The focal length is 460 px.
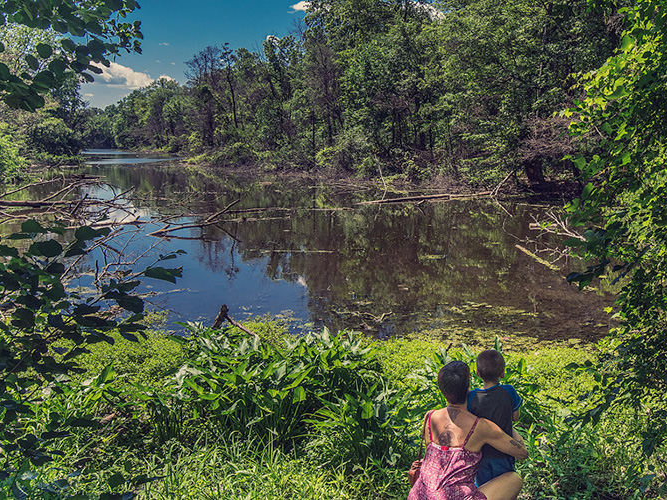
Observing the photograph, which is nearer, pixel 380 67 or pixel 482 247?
pixel 482 247

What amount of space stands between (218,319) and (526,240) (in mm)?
12119

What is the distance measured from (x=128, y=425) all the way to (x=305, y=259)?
943cm

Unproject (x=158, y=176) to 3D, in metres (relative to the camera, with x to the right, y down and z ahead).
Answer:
(-13.95, -5.87, 37.05)

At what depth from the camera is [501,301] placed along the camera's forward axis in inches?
410

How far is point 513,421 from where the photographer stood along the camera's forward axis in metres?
3.36

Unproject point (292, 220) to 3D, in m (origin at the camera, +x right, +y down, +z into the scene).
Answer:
(-1.75, -1.27, 19.80)

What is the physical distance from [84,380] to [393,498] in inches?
148

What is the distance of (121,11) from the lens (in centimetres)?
229

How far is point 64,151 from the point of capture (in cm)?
3719

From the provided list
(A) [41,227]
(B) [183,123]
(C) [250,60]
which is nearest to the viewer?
(A) [41,227]

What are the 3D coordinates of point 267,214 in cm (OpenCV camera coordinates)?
(-295, -159, 2068)

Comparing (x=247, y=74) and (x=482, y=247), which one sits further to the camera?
(x=247, y=74)

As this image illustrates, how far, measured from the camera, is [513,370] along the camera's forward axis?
5073 mm

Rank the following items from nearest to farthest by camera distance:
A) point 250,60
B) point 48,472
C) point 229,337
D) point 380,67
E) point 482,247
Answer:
point 48,472
point 229,337
point 482,247
point 380,67
point 250,60

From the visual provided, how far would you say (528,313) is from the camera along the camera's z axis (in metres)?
9.73

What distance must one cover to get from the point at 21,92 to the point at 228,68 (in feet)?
190

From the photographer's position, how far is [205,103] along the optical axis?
186 ft

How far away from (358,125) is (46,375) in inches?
1347

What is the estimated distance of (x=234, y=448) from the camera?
4366 mm

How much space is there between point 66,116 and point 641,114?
7478 cm

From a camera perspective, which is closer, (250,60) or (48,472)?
(48,472)

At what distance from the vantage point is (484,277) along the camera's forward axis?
39.8 feet
